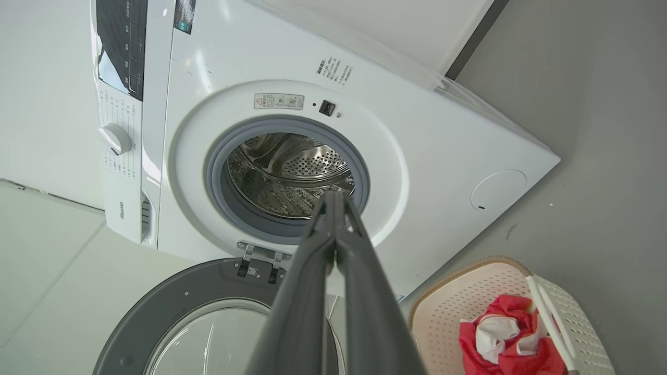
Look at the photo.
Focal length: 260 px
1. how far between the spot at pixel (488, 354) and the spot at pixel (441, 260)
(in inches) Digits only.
10.1
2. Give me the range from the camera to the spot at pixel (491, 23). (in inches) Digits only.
32.8
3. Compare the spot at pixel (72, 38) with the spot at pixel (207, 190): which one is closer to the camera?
spot at pixel (207, 190)
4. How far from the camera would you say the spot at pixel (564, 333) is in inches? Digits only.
11.8
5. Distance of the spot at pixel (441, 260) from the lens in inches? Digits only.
26.2
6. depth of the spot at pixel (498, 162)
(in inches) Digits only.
19.1
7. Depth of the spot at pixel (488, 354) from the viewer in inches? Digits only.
16.9
